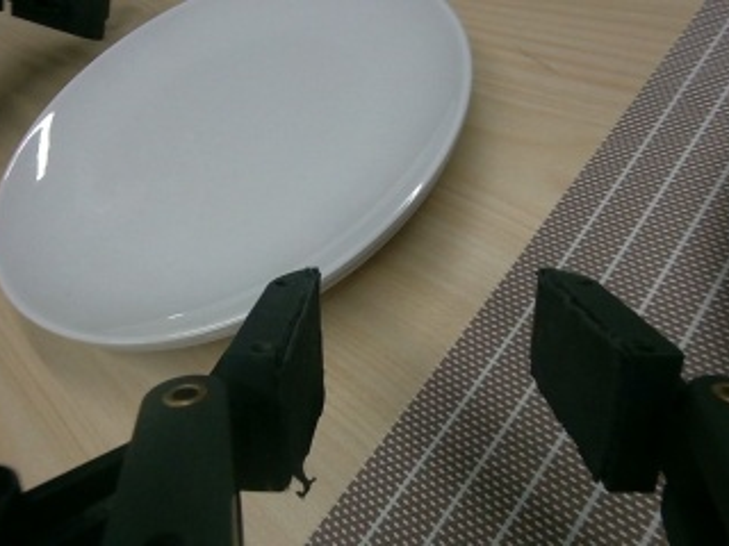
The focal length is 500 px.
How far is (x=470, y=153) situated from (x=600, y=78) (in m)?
0.058

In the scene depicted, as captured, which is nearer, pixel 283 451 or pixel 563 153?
pixel 283 451

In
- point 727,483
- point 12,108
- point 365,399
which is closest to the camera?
point 727,483

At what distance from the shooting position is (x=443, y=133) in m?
0.162

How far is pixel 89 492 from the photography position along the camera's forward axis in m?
0.063

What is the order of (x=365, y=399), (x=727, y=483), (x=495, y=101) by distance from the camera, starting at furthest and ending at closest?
(x=495, y=101) → (x=365, y=399) → (x=727, y=483)

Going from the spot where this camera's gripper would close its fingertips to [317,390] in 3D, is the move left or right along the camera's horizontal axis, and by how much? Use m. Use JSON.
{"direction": "left", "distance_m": 0.021}

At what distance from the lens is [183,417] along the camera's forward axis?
0.062 m

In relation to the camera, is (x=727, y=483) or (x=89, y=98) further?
(x=89, y=98)

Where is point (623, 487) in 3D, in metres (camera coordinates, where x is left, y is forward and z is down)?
(-0.038, 0.071, 0.032)

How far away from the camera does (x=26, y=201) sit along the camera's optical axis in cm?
21.5

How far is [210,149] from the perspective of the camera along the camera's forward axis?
22.3 cm

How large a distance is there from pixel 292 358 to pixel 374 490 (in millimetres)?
73

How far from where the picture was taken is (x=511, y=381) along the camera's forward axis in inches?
5.31

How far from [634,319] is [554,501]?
0.064 metres

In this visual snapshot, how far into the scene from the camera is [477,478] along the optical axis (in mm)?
124

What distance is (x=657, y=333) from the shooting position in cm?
7.0

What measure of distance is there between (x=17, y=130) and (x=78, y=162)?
0.091 m

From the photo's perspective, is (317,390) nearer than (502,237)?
Yes

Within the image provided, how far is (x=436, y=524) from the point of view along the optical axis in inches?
4.79

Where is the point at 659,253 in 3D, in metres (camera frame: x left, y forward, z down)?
(-0.087, 0.141, -0.006)

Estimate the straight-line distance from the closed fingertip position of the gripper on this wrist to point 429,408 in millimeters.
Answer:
41

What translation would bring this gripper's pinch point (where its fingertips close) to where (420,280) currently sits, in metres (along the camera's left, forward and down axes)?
(-0.005, 0.048, -0.004)

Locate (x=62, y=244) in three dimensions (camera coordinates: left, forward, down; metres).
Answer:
(0.121, 0.203, -0.011)

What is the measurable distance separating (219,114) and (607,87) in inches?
6.58

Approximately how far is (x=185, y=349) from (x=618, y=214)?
0.488 feet

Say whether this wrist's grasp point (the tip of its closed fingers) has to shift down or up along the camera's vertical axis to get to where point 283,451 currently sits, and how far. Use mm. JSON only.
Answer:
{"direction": "down", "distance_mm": 19}
